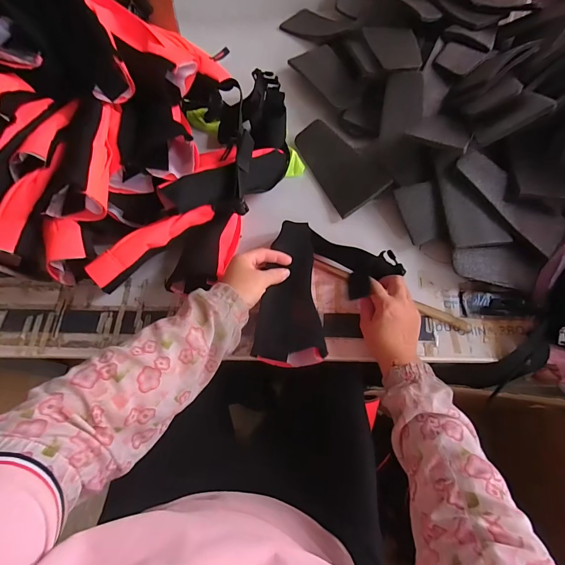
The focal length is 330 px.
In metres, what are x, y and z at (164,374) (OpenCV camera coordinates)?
(-0.122, 0.095, 0.342)

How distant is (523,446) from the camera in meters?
0.984

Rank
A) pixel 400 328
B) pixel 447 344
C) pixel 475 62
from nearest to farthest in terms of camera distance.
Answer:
1. pixel 400 328
2. pixel 447 344
3. pixel 475 62

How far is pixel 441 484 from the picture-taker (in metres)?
0.322

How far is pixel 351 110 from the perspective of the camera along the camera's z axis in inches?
25.97

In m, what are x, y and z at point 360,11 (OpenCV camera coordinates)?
(0.185, -0.644, 0.783)

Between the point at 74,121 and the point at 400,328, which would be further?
the point at 74,121

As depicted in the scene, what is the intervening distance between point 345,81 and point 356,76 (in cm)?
2.4

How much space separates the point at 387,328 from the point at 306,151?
38.7cm

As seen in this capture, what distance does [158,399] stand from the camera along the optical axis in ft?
1.118

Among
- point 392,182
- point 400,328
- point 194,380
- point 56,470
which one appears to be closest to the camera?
point 56,470

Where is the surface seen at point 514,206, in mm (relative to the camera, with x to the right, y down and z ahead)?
(374, -122, 530)

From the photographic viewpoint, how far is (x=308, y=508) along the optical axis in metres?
0.663

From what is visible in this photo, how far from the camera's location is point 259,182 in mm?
588

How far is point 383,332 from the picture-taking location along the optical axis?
1.480 feet

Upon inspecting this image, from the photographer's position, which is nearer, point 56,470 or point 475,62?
point 56,470

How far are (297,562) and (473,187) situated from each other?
22.05 inches

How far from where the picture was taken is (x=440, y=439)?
1.143 feet

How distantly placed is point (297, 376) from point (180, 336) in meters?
0.475

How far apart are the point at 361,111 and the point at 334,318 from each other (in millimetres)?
421

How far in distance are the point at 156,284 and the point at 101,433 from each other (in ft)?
0.970

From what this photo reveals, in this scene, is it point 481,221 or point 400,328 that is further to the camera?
point 481,221

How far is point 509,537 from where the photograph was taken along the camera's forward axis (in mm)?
274
